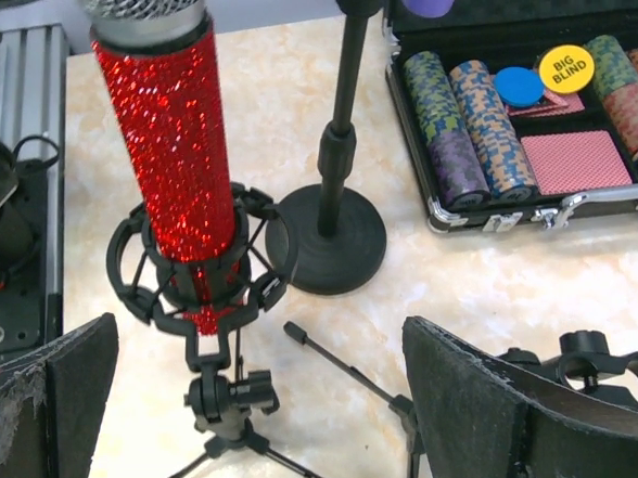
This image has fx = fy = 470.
Prompt: Which way must you shift to be aligned with the small tripod @ (x=230, y=407): left or right?
Response: Left

Prompt: Quick one: depth of the small tripod @ (x=230, y=407)? Use cm.
Response: ~19 cm

